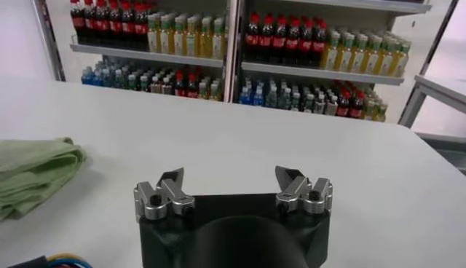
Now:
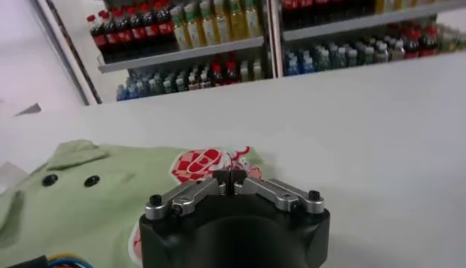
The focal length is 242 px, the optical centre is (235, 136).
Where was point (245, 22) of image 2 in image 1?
[210, 44]
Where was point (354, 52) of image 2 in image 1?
[298, 94]
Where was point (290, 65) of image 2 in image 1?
[243, 90]
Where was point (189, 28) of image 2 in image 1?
[162, 35]
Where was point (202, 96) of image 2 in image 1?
[116, 95]
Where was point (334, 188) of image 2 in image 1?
[135, 170]
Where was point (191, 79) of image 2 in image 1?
[154, 79]
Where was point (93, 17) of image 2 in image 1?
[77, 0]
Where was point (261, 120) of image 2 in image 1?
[137, 122]
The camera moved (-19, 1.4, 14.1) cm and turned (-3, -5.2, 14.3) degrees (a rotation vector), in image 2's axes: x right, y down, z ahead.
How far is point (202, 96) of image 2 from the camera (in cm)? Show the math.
Match in image 1: (116, 95)
Lens distortion: small
Without the rotation = (116, 95) rotated by (3, 5.2, -14.3) degrees = (134, 111)
Parallax in x = 134 - 202 = -68 px
Pixels from centre = 134 - 235 = -101 px
Depth = (focal length · move right - pixels from centre · move ahead) / parallax = (242 · (-19) - (-101) · 14.1) / (-68) = (-4598 - (-1424.1)) / (-68) = -3173.9 / (-68) = 46.7 cm
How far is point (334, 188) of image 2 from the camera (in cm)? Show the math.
Match in image 1: (135, 170)
Lens distortion: small
Without the rotation = (135, 170) rotated by (3, 5.2, -14.3) degrees = (170, 176)
Parallax in x = 170 - 334 = -164 px
Pixels from centre = 170 - 235 = -65 px
Depth = (focal length · move right - pixels from centre · move ahead) / parallax = (242 · (-19) - (-65) · 14.1) / (-164) = (-4598 - (-916.5)) / (-164) = -3681.5 / (-164) = 22.4 cm
